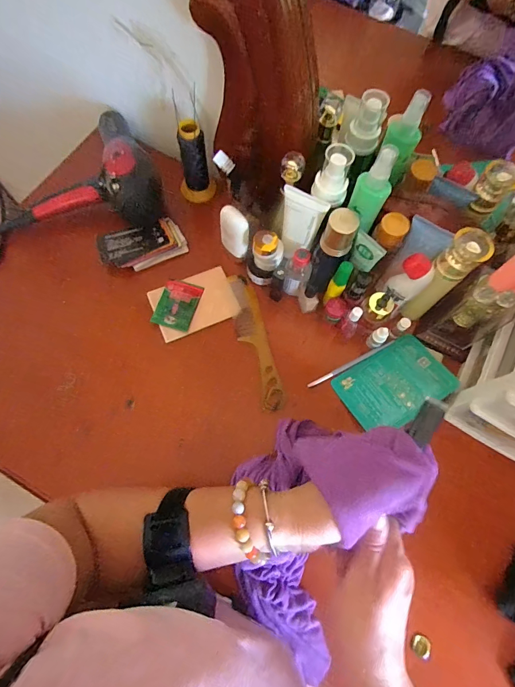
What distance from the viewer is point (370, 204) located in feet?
1.41

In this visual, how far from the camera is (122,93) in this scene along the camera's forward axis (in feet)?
3.02

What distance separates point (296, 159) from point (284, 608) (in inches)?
20.73

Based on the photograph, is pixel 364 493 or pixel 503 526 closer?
pixel 364 493

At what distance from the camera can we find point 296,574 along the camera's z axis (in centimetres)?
42.4

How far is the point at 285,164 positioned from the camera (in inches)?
17.86

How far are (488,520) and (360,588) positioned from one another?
320 mm

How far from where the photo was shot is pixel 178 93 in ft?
1.72

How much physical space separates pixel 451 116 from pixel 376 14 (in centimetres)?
162.8

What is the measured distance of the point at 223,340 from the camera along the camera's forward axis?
53.4 cm

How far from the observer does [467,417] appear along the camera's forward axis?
47.8 cm

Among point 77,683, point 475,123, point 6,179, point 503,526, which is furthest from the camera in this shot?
point 6,179

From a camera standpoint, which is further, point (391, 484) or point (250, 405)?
point (250, 405)

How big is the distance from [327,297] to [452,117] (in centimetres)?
46.9

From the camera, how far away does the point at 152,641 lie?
19.7cm

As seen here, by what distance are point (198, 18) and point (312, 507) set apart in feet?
1.65

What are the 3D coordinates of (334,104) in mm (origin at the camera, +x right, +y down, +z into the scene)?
(102, -317, 479)

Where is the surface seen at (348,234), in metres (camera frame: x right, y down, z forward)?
(0.111, -0.132, 0.438)

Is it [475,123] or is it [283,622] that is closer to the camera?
[283,622]

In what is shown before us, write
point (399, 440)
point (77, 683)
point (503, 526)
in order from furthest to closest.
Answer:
point (503, 526) > point (399, 440) > point (77, 683)

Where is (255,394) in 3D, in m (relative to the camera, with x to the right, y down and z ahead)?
(-0.003, 0.072, 0.511)

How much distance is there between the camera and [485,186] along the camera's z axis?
0.46 metres

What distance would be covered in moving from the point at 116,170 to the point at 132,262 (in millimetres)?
131
